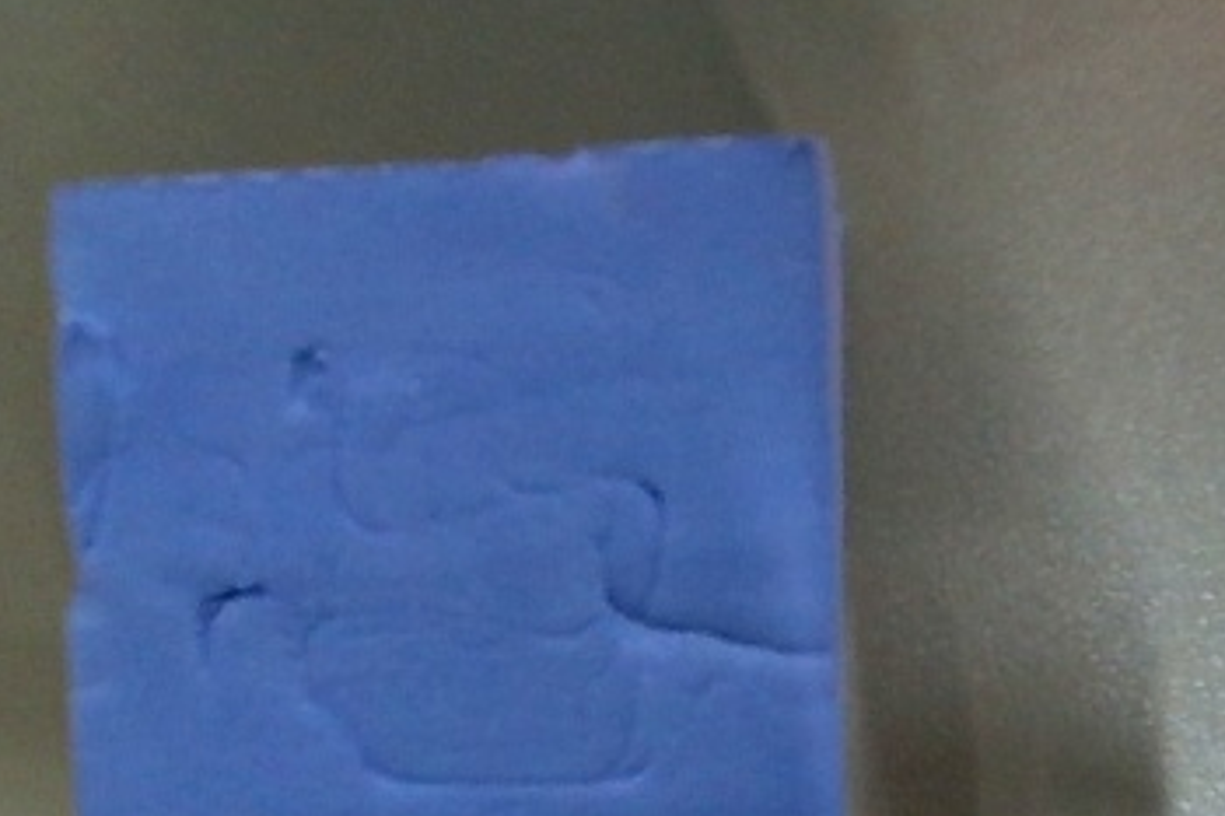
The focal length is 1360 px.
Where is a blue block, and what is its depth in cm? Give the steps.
Location: (453, 453)
Edge pixels: (79, 580), (839, 569)
Apparent size = √((839 - 79)² + (580 - 569)²) = 760 px
Real size ≈ 5.5 cm
Depth = focal length · real size / apparent size = 1360 · 5.5 / 760 = 9.8 cm
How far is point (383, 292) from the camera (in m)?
0.096
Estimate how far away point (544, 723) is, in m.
0.096
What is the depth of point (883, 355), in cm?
15.1
